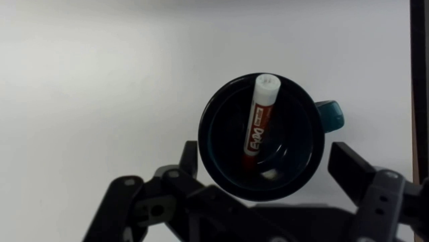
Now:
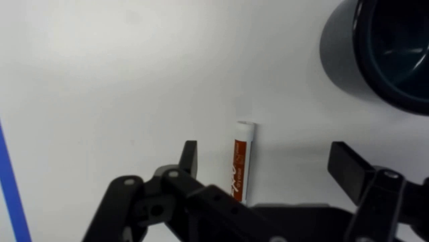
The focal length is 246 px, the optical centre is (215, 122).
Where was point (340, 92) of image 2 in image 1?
hidden
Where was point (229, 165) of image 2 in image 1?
hidden
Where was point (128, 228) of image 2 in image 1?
on the gripper
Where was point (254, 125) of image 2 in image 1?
hidden
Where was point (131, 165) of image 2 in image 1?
[39, 224]
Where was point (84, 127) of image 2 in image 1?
out of view
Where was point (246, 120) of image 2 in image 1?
hidden
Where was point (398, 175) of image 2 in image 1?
on the gripper
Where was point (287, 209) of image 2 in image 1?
on the gripper
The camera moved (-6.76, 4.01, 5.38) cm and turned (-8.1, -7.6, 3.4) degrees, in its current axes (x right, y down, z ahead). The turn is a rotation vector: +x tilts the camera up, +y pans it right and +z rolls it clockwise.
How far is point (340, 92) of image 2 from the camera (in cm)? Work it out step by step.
Match in image 1: hidden, so can't triangulate
Depth by eye: about 23.5 cm
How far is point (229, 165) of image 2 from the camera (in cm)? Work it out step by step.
Match in image 1: hidden, so can't triangulate
Depth by eye: about 26.8 cm
